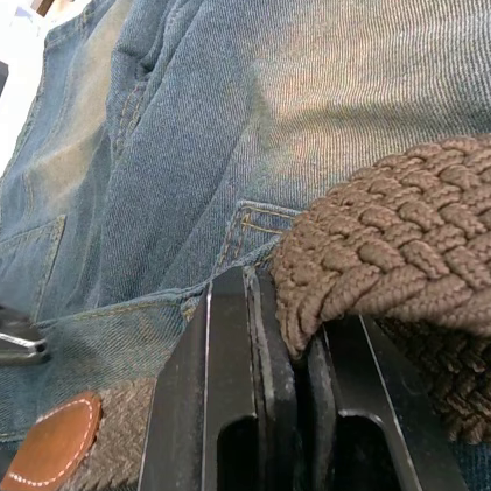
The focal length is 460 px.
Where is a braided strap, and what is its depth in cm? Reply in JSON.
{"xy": [488, 237], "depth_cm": 5.8}
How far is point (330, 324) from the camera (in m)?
0.07
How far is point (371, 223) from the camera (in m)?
0.07
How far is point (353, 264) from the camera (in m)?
0.06
